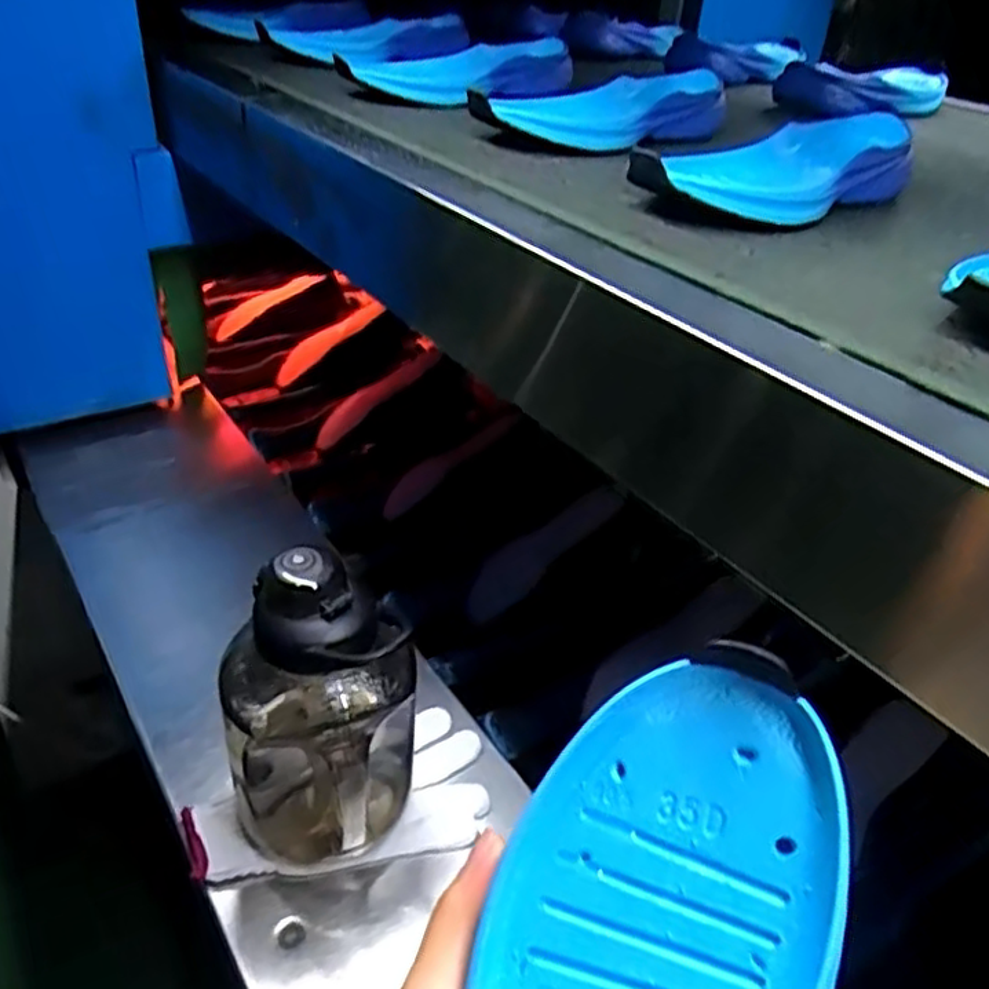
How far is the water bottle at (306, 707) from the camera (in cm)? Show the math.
Endpoints: (308, 544), (308, 867)
True span ≈ 21.4 cm
Span in the image = 867 - 544 = 323 px
Focal length ≈ 830 px
Distance = focal length · true span / span in the image = 830 · 21.4 / 323 = 55.0 cm
